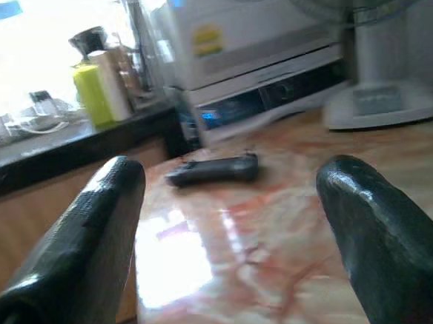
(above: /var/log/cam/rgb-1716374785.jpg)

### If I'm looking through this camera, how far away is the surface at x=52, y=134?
Depth: 1250 mm.

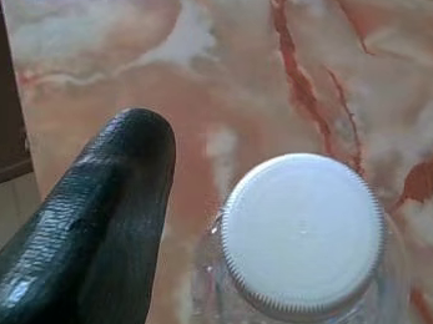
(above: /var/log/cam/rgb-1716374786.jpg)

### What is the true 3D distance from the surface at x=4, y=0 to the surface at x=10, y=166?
Looks like 889 mm.

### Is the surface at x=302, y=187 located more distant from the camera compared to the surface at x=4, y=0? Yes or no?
no

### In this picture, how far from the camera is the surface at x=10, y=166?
The surface at x=10, y=166 sits about 1126 mm away.

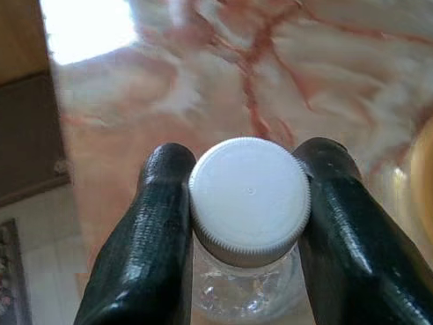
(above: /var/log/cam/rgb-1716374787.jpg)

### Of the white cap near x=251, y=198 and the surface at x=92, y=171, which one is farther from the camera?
The surface at x=92, y=171 is farther.

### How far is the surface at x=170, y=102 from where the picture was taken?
Roughly 263 mm.

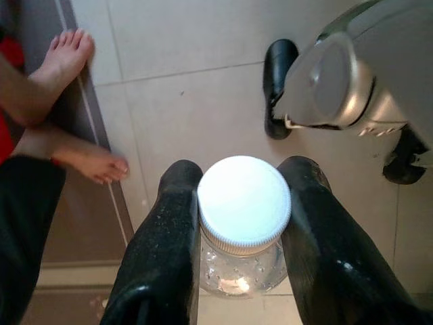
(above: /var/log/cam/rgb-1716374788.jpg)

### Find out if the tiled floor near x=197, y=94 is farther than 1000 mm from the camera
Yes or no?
no

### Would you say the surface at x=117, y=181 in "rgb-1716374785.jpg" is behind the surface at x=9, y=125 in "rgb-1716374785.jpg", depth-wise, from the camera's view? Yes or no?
no

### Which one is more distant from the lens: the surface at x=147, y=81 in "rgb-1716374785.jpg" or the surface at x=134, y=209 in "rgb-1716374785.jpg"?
The surface at x=147, y=81 in "rgb-1716374785.jpg", by depth.

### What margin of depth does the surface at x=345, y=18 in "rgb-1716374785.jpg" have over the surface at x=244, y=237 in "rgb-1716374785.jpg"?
Estimated 202 mm.

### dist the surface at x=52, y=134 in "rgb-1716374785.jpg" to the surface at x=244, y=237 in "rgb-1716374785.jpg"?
Looks like 1111 mm.

